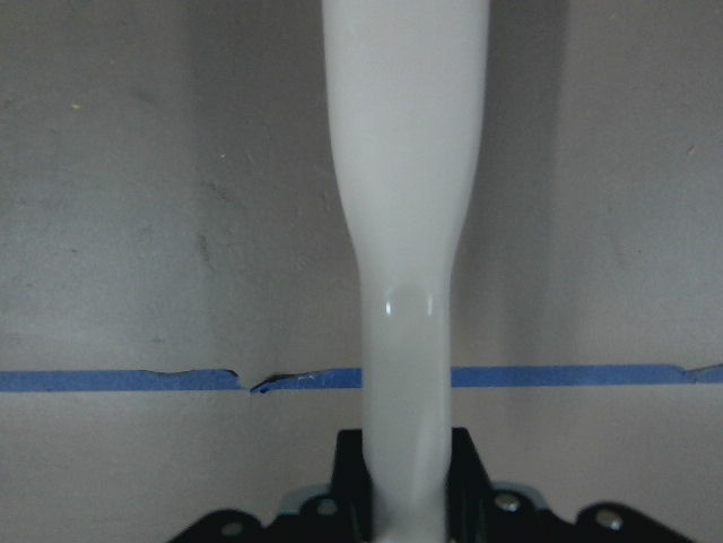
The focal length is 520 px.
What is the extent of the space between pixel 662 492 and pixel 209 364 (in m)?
0.221

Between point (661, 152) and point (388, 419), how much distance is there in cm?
14.8

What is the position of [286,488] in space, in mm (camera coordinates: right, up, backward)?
(-38, -102, -242)

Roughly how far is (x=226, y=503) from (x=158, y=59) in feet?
0.635

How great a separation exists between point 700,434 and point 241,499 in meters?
0.215

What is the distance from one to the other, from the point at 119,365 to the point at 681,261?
0.235 m

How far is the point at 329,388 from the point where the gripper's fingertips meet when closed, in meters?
0.072

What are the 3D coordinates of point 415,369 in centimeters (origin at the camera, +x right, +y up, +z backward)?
(1.2, -2.5, -13.1)

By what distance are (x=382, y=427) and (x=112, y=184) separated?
137 mm

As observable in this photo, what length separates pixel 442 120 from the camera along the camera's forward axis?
12.8 centimetres

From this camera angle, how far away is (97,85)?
0.599ft

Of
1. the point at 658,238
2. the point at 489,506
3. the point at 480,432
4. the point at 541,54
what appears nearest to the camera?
the point at 489,506

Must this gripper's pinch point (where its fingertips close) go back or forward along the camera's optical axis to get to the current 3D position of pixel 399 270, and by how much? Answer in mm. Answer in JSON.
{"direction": "back", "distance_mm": 29}

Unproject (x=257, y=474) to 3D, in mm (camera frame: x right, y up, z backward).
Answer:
(-51, -95, -239)

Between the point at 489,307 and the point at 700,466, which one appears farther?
the point at 700,466

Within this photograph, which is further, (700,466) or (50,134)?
(700,466)

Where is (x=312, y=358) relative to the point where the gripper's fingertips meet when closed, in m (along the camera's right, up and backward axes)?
(-0.034, 0.022, -0.061)

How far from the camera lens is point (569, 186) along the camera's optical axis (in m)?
0.199

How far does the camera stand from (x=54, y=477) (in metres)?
0.237

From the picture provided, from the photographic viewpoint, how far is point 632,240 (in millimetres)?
207

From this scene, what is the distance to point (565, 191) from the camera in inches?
7.85

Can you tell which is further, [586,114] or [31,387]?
[31,387]

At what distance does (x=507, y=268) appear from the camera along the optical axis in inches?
8.23

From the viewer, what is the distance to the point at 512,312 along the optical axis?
0.707ft

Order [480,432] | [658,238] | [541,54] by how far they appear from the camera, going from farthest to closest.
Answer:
[480,432], [658,238], [541,54]

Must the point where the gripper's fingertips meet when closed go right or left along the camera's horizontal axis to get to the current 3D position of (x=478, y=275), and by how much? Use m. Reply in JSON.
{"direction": "right", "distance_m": 0.033}

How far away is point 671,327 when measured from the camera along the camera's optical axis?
220 mm
